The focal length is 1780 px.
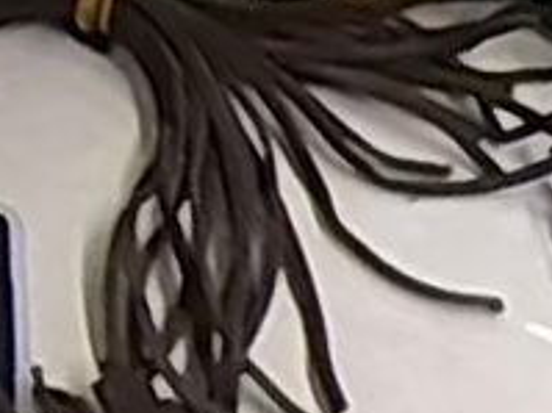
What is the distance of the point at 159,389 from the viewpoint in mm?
430

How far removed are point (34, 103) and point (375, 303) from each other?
0.11 metres

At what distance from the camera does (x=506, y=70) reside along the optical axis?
0.51 m

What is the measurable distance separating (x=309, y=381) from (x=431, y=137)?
3.46 inches

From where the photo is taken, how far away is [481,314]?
18.31 inches

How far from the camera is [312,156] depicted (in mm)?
487

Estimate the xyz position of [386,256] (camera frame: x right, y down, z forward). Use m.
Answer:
(0.029, 0.013, 0.469)

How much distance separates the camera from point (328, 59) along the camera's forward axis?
499 mm

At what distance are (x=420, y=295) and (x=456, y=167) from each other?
0.04 meters

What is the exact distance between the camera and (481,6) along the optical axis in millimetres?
506

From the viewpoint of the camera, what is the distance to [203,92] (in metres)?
0.48

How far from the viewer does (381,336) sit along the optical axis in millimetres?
454

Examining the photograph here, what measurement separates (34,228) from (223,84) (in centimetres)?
7.1

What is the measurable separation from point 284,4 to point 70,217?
0.09m

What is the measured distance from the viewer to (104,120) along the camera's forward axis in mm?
482

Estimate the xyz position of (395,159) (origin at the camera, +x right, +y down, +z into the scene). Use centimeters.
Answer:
(3.2, -1.3, 48.9)

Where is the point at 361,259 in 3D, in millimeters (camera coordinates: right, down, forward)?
(22, 14, 467)
